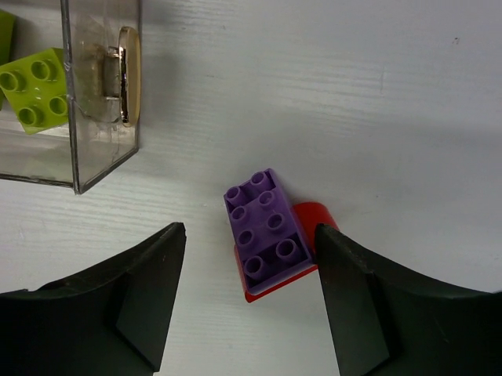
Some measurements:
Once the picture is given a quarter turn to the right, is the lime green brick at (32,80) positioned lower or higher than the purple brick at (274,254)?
Higher.
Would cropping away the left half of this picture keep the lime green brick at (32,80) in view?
No.
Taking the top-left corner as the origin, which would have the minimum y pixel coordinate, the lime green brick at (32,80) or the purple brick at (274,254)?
The lime green brick.
